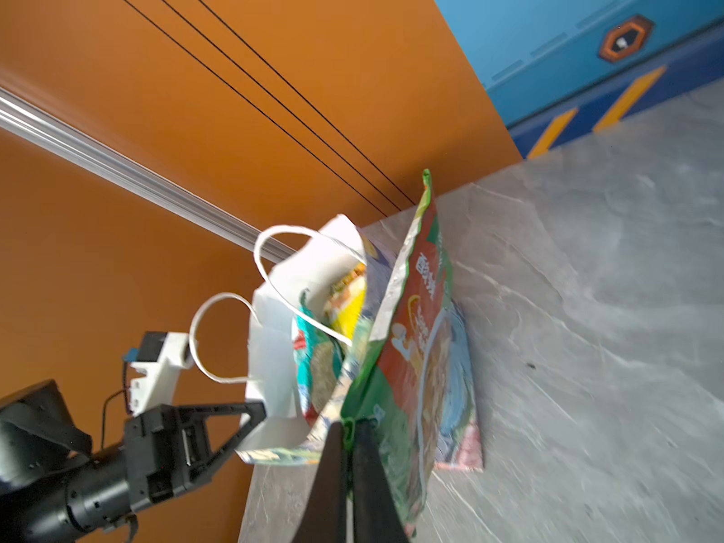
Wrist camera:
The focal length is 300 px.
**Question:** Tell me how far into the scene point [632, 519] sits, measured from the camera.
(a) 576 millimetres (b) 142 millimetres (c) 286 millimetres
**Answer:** c

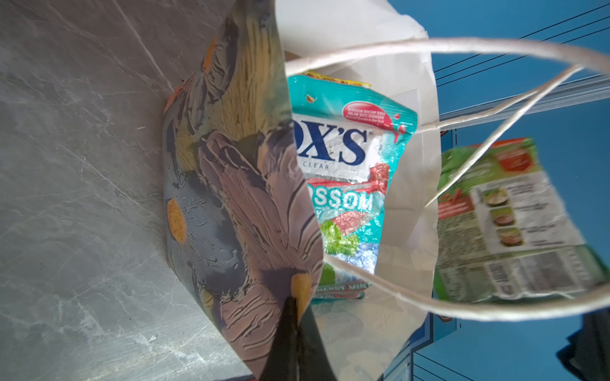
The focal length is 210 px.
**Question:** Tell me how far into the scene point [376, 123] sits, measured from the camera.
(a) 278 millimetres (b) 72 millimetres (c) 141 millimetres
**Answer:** c

